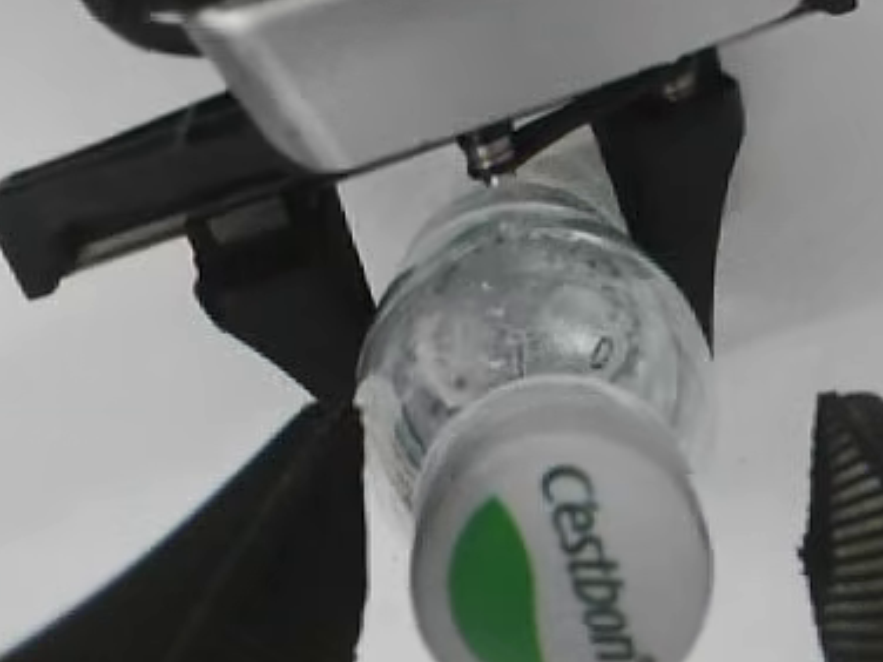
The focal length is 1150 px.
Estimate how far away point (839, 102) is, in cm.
27.7
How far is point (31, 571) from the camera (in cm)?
29.3
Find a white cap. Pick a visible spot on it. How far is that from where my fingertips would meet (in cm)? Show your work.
Where the fingertips would meet: pixel (596, 485), depth ≈ 12.1 cm
White cap: pixel (560, 581), depth ≈ 11.2 cm
Forward = object depth - fingertip depth = 11.2 - 12.1 = -0.9 cm
Right of the fingertips ≈ -0.3 cm
Down from the fingertips ≈ 0.7 cm
Total distance = √(forward² + right² + down²) = √((-0.9)² + (-0.3)² + 0.7²) = 1.2 cm
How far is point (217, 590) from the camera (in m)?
0.08
